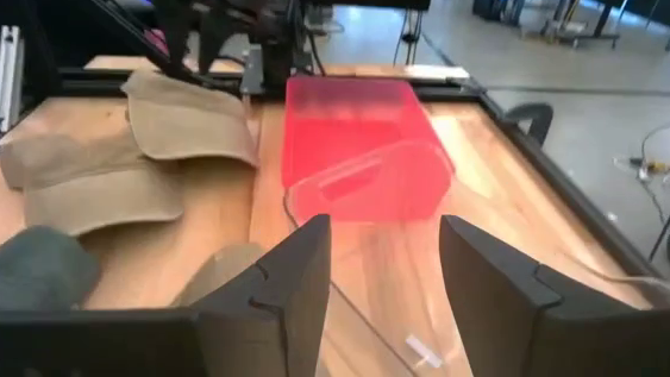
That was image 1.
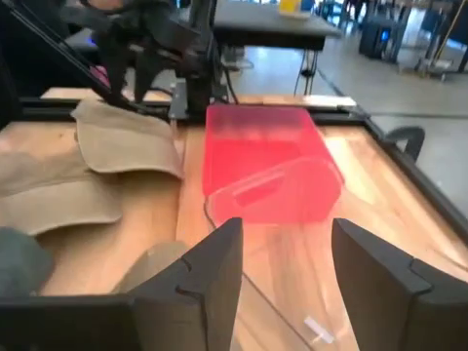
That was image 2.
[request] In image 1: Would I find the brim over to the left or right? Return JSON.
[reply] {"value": "left"}
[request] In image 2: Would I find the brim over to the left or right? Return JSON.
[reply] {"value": "left"}
